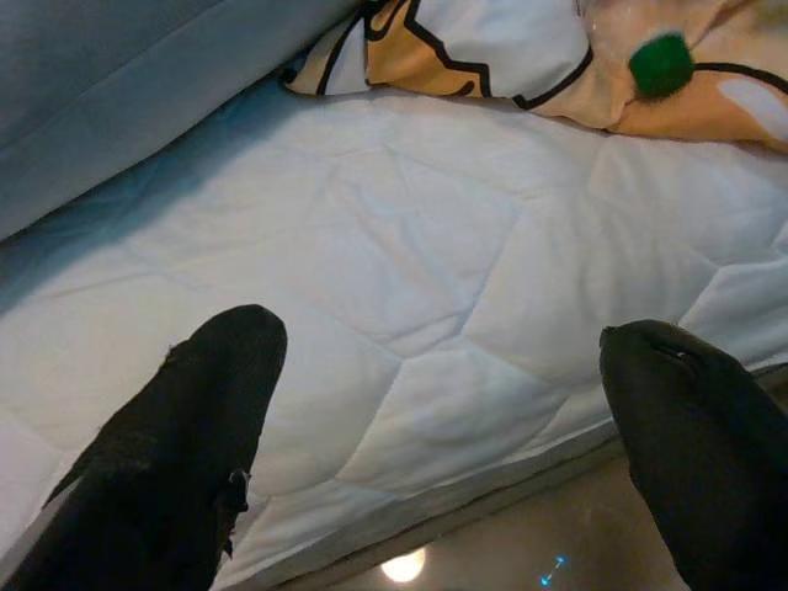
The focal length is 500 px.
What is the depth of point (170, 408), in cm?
6.6
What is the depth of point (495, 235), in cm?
27.9
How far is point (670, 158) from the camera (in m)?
0.278
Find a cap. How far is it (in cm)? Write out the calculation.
Location: (664, 64)
Edges: (651, 40), (670, 95)
Apparent size = sqrt((670 - 651)**2 + (95 - 40)**2) = 58 px
Actual size ~ 3.1 cm
Depth = focal length * actual size / apparent size = 500 * 3.1 / 58 = 26.7 cm
